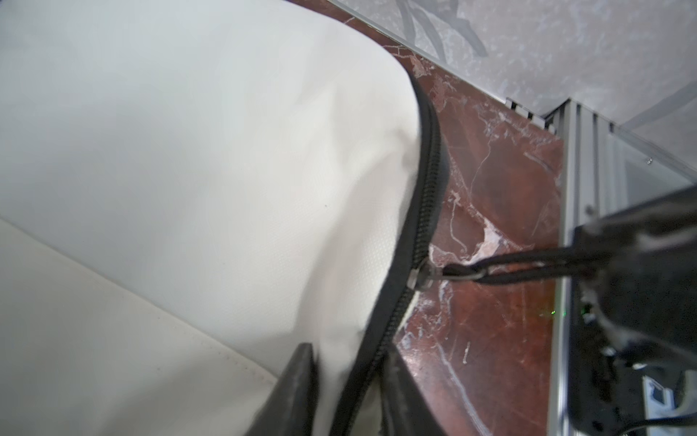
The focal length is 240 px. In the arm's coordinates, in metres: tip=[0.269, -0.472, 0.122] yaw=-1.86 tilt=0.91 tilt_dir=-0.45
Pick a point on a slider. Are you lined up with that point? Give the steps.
Slider: pixel (420, 278)
Going straight down, the gripper lands at: (347, 355)
Error right in the picture ≈ 0.019 m
Error up in the picture ≈ 0.022 m
Picture right, in the arm's axes = (cos(yaw), sin(yaw)) = (cos(-1.86), sin(-1.86)) = (-0.285, -0.958)
Picture up, in the arm's axes = (-sin(yaw), cos(yaw)) = (0.958, -0.285)
Move = error right · picture right + error up · picture up = 0.019 · (-0.285, -0.958) + 0.022 · (0.958, -0.285) = (0.016, -0.024) m
New position = tip + move = (0.269, -0.472) + (0.016, -0.024) = (0.285, -0.496) m
Length of the move = √(0.016² + (-0.024)²) = 0.029 m
Lined up (within 0.02 m)? 0.029 ≥ 0.02, so no
